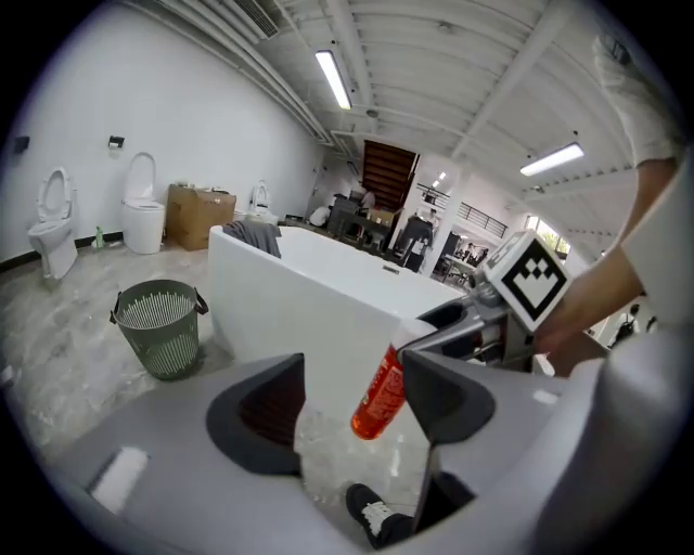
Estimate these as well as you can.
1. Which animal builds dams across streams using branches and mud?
Beavers build dams from branches and mud.
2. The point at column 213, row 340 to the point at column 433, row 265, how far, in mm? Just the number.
3468
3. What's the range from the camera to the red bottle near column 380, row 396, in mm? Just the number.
171
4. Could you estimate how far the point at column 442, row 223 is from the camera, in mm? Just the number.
2924
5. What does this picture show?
It shows a large indoor space set up with bathroom fixtures, seen from a gripper near a white bathtub.
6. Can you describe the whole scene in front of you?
A white bathtub stands in the middle of a room with a shiny grey floor, with a dark cloth over its edge and a green slotted basket beside it. Toilets and a cardboard box are lined up along the white wall, and a red bottle is near the gripper's jaws. Farther back there are people and cluttered work areas under a white ceiling with bright lights.
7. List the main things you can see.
Bathtub, toilets, green basket, cardboard box, red bottle, grey cloth, ceiling lights
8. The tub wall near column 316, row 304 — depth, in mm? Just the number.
419
